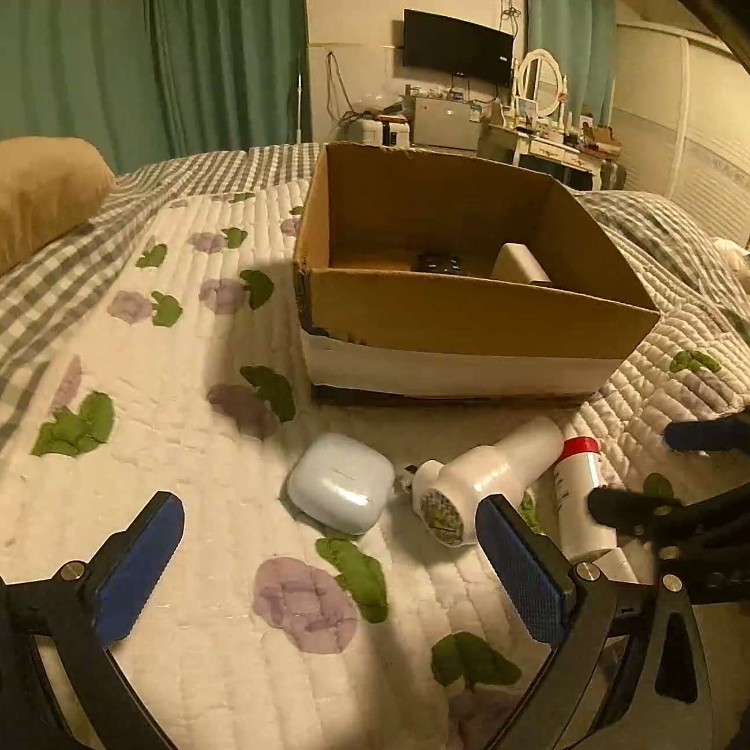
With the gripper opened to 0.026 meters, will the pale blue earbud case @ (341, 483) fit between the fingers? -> no
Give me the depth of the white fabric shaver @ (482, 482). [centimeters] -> 15.2 centimeters
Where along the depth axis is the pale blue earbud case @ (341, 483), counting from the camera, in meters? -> 0.165 meters
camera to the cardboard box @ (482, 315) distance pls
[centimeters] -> 15.2 centimeters
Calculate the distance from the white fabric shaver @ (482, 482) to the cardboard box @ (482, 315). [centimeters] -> 7.8 centimeters
